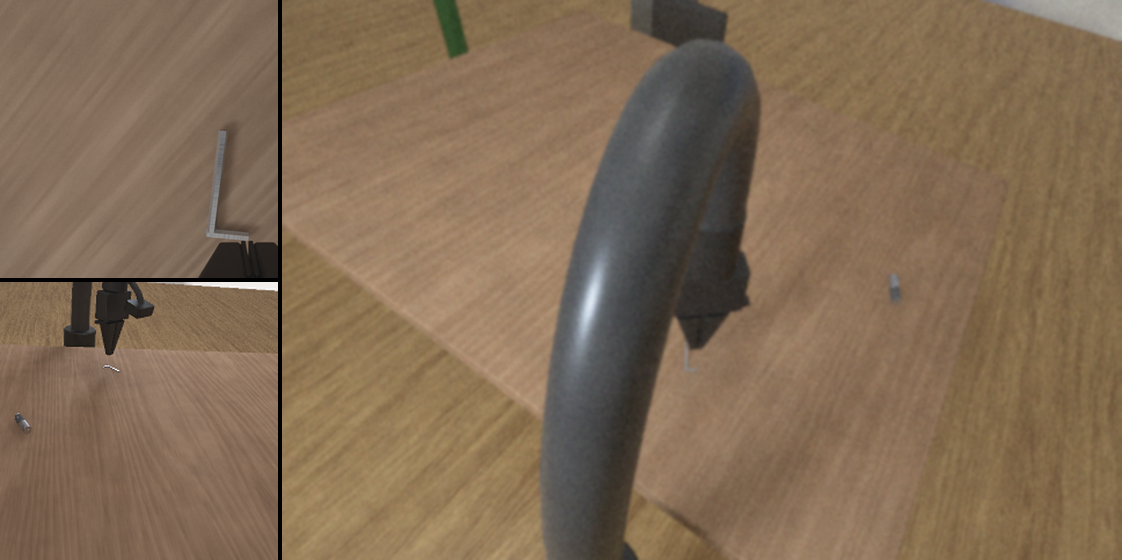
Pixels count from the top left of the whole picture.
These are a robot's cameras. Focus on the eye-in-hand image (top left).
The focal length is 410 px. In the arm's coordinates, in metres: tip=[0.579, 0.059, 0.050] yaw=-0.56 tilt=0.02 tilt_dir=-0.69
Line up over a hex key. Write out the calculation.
Hex key: at (217, 193)
Spot straight below the gripper: (235, 205)
Offset right in the image ≈ -0.007 m
Offset up in the image ≈ 0.006 m
Image right, in the arm's axes = (cos(yaw), sin(yaw)) = (cos(-0.56), sin(-0.56)) = (0.847, -0.531)
Image up, in the arm's axes = (-sin(yaw), cos(yaw)) = (0.531, 0.847)
Move = offset right * image right + offset up * image up = -0.007 * (0.847, -0.531) + 0.006 * (0.531, 0.847) = (-0.003, 0.009) m
New position = tip + move = (0.579, 0.059) + (-0.003, 0.009) = (0.576, 0.068) m
Distance to move = sqrt((-0.003)^2 + 0.009^2) = 0.009 m
Already lined up (within 0.02 m)? 0.009 < 0.02, so yes
